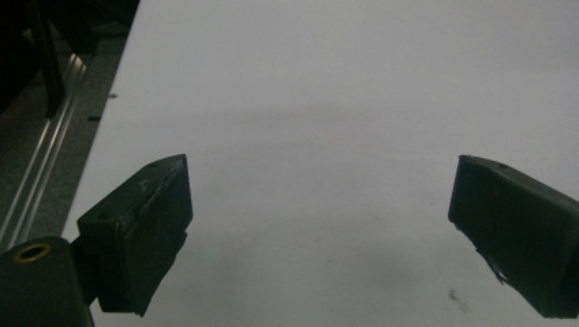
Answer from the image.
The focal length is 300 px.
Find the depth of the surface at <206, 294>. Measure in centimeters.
11.2 cm
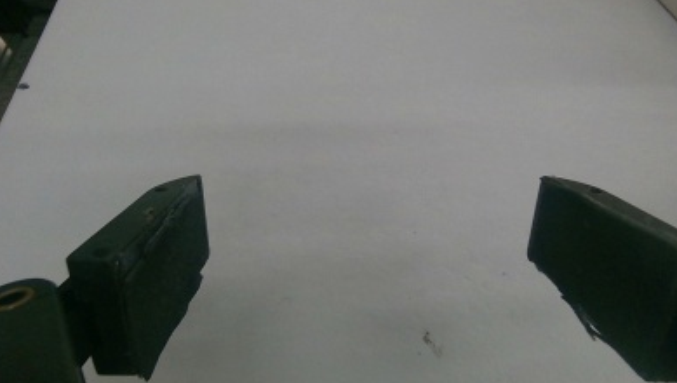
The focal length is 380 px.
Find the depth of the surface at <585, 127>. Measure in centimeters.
18.1 cm
